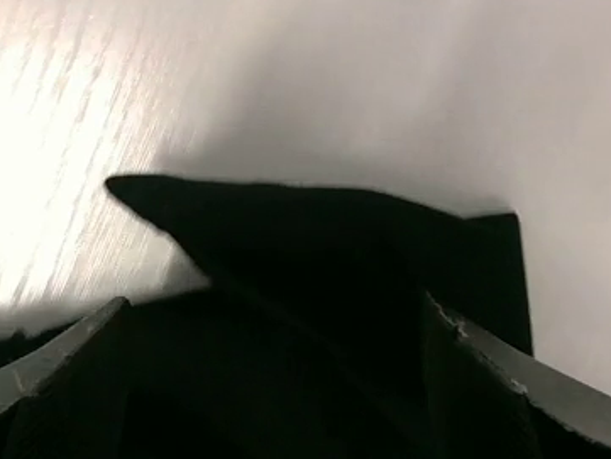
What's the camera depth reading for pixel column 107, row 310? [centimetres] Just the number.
14.3
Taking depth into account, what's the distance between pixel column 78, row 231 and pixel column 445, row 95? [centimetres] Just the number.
9.9
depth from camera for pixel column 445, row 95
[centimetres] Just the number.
16.5
